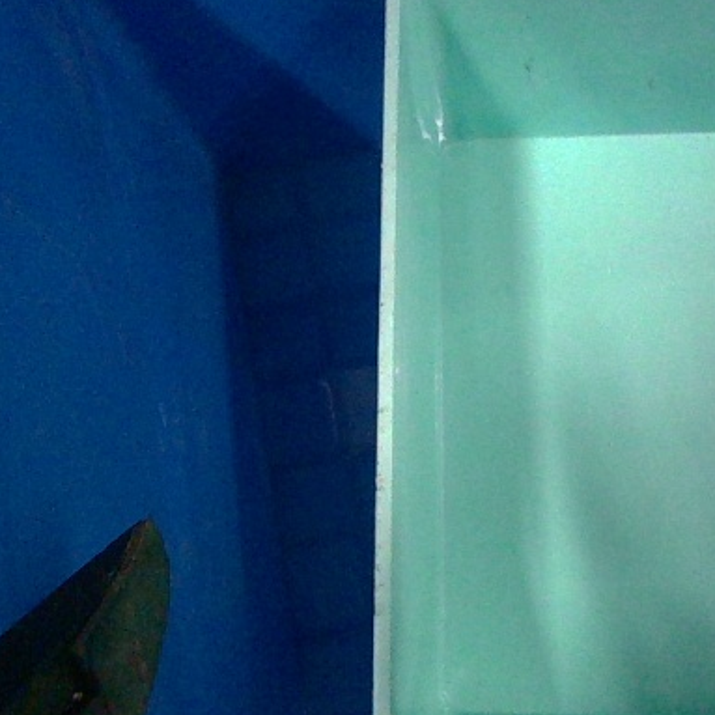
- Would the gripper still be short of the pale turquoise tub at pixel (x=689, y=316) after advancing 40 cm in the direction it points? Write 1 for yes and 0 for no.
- 0
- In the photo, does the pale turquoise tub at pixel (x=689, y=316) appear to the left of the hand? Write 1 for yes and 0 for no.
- 0
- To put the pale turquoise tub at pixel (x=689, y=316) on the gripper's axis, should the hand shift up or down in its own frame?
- down
